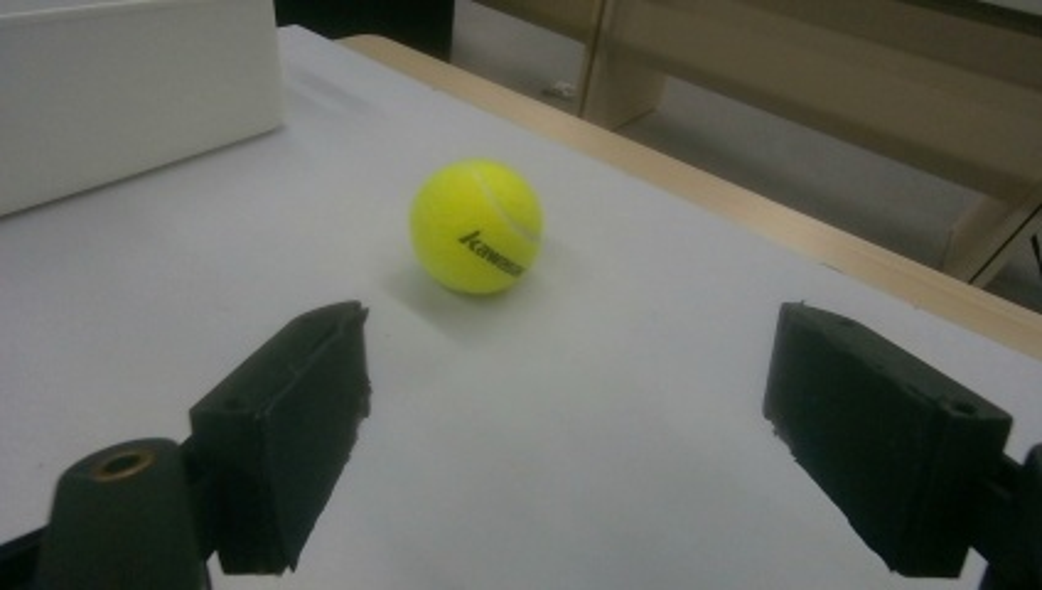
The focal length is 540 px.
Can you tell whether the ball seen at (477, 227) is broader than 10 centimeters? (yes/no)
no
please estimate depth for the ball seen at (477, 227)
24.7 centimeters
